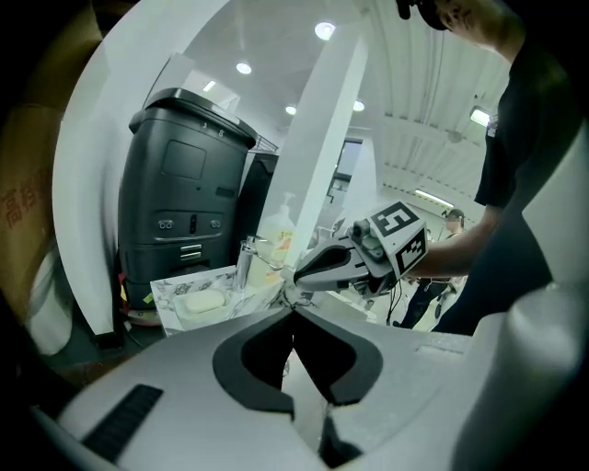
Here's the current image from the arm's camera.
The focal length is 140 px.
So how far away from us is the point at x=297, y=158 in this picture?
0.622 m or so.
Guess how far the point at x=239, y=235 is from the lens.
Around 0.963 m.
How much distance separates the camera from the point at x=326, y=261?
About 0.227 m from the camera.
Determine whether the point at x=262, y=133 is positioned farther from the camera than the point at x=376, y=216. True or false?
True.
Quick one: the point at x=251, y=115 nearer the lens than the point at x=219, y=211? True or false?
False.
